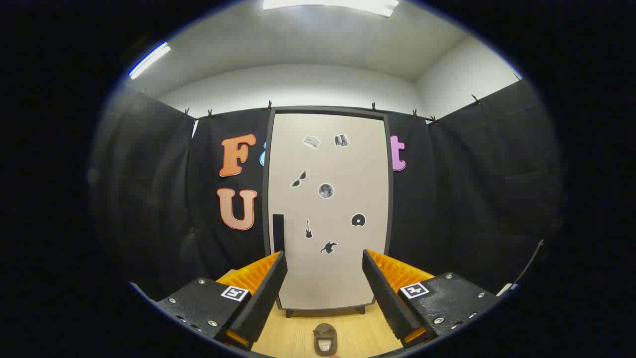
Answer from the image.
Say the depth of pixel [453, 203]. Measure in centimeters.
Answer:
The estimated depth of pixel [453, 203] from the camera is 76.6 centimeters.
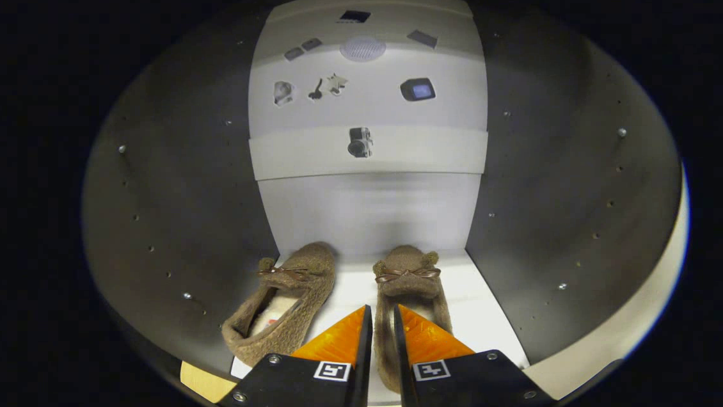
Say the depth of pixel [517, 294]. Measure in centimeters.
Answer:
The estimated depth of pixel [517, 294] from the camera is 17.5 centimeters.
